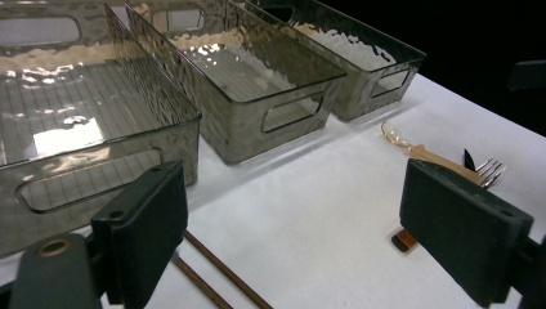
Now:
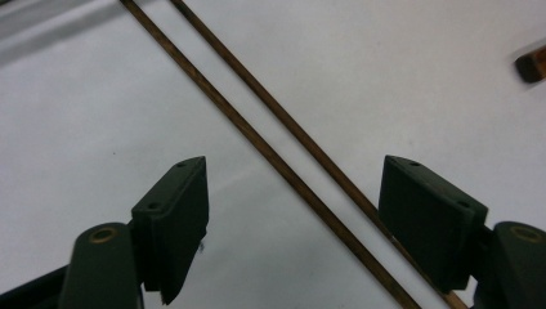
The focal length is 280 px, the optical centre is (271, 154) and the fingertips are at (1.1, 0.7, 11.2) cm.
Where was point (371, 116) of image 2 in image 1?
[311, 286]
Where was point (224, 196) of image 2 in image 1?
out of view
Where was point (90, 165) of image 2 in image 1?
out of view
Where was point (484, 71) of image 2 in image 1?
[376, 247]
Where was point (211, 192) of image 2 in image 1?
out of view
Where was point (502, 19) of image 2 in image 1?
[374, 217]
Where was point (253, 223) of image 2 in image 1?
out of view
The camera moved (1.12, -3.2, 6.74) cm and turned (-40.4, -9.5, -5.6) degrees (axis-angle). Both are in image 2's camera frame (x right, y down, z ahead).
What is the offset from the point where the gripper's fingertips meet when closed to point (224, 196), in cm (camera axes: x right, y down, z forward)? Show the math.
Same point in image 1: out of view, so can't triangulate
Estimated depth ≈ 13.7 cm
Right of the camera = (x - centre x) · depth / focal length = (224 - 271) · 13.7 / 280 = -2.3 cm
Down from the camera = (y - centre y) · depth / focal length = (196 - 154) · 13.7 / 280 = 2.1 cm
From the fingertips = (right, down, depth) - fingertips = (-2.3, 2.1, 13.7) - (1.1, 0.7, 11.2) = (-3.4, 1.4, 2.5) cm
Between the fingers? no
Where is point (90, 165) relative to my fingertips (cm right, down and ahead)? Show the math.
Same point in image 1: out of view, so can't triangulate
Estimated depth ≈ 13.3 cm
Right of the camera = (x - centre x) · depth / focal length = (90 - 271) · 13.3 / 280 = -8.6 cm
Down from the camera = (y - centre y) · depth / focal length = (165 - 154) · 13.3 / 280 = 0.5 cm
From the fingertips = (right, down, depth) - fingertips = (-8.6, 0.5, 13.3) - (1.1, 0.7, 11.2) = (-9.7, -0.2, 2.1) cm
Between the fingers? no
